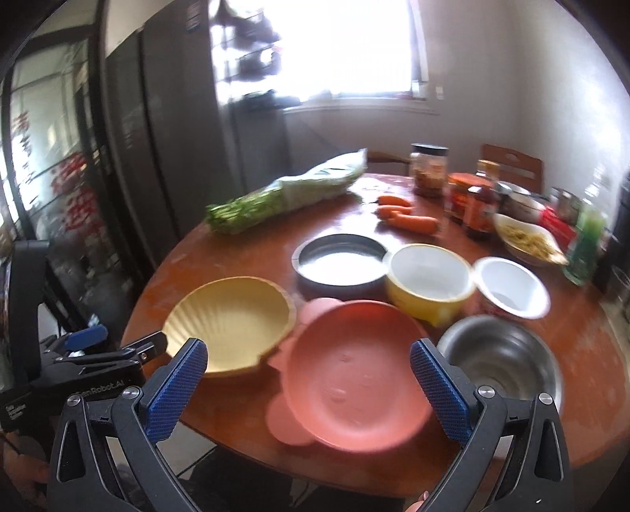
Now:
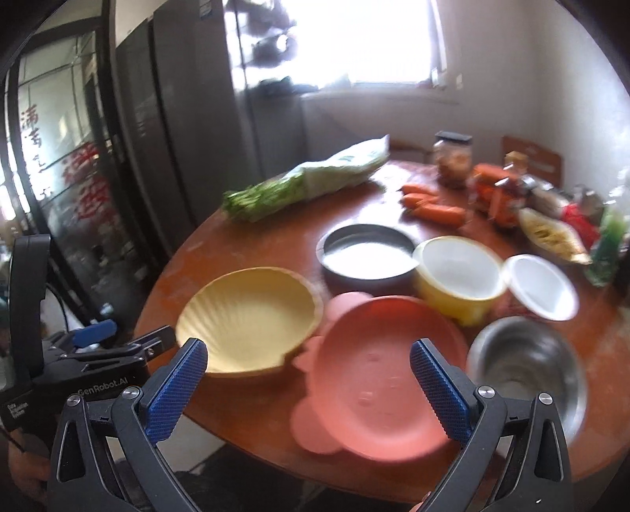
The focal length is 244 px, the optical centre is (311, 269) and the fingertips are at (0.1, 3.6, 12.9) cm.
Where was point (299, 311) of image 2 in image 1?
[274, 316]
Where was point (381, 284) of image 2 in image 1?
[353, 290]
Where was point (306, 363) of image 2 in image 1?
[280, 363]
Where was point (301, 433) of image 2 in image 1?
[275, 427]
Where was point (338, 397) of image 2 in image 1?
[310, 394]
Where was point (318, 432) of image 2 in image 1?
[292, 426]
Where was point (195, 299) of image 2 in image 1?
[179, 307]
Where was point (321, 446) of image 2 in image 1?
[295, 439]
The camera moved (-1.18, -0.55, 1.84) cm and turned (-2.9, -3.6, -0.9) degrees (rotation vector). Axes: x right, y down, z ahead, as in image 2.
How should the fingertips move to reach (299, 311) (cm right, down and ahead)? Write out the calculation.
Match in image 1: (274, 316)
Lens distortion: small
With the camera's turn undone = (274, 316) rotated by (2.9, 3.6, 0.9) degrees = (289, 303)
Shift in x = 289 − 299 = -10 px
Pixels from centre = 289 − 311 = -22 px
Depth = (focal length × move right − pixels from centre × move ahead) ÷ shift = (244 × (-1.18) − (-22) × 1.84) ÷ (-10) = (-287.92 − (-40.48)) ÷ (-10) = -247.44 ÷ (-10) = 24.7 cm
Right of the camera = (x − centre x) × depth ÷ focal length = (299 − 311) × 24.7 ÷ 244 = -1.2 cm
Down from the camera = (y − centre y) × depth ÷ focal length = (311 − 269) × 24.7 ÷ 244 = 4.3 cm
Offset = (right, down, depth) − fingertips = (-1.2, 4.3, 24.7) − (0.1, 3.6, 12.9) = (-1.3, 0.7, 11.8) cm
Between the fingers? no
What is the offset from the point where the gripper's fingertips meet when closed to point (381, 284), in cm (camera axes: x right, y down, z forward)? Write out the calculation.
Match in image 1: (353, 290)
Lens distortion: too large to triangulate
Depth ≈ 26.8 cm
Right of the camera ≈ 8.0 cm
Down from the camera ≈ 1.7 cm
Offset = (right, down, depth) − fingertips = (8.0, 1.7, 26.8) − (0.1, 3.6, 12.9) = (7.9, -1.9, 13.9) cm
Between the fingers? no
